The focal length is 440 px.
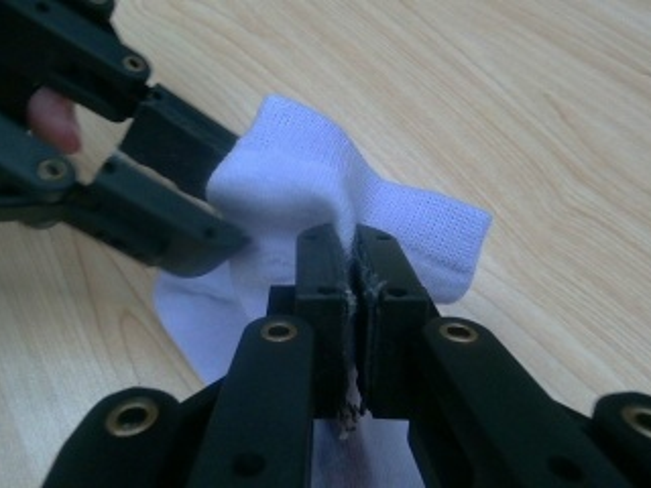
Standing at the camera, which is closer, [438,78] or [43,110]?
[43,110]

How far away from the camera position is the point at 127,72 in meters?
0.126

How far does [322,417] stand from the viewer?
80 millimetres

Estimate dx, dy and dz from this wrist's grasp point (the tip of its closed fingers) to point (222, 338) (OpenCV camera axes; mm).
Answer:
(-39, 28, 44)

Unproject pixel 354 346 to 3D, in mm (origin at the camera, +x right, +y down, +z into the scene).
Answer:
(5, 20, 85)

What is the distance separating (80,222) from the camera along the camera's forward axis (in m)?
0.103

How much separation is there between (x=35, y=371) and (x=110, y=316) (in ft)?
0.101

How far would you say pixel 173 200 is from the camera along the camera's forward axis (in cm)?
11.2

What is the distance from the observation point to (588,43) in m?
0.256

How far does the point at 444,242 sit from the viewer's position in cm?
9.9

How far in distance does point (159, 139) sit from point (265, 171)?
0.061m

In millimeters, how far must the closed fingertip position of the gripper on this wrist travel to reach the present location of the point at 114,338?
96

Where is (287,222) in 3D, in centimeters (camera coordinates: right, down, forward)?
(-0.9, -0.5, 10.0)

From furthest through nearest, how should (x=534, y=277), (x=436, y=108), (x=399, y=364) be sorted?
(x=436, y=108), (x=534, y=277), (x=399, y=364)

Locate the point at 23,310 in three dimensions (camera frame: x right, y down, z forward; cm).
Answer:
(-11.6, 2.5, 16.1)

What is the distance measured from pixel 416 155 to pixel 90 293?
152mm

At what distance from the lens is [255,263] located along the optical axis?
11.3cm

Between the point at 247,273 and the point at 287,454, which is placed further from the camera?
the point at 247,273

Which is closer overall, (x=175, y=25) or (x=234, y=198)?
(x=234, y=198)

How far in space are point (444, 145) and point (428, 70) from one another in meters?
0.053

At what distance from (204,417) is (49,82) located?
0.118 metres

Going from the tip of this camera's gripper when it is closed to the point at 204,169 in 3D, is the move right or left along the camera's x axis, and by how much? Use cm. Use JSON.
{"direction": "left", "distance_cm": 4.1}

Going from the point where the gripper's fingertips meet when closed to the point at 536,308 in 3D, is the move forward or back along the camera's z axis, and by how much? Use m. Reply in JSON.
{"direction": "forward", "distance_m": 0.061}

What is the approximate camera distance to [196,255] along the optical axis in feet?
0.340

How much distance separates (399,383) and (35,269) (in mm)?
159

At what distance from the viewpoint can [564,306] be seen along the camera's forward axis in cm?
17.4

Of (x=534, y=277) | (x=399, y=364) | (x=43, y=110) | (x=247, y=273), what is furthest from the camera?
(x=534, y=277)
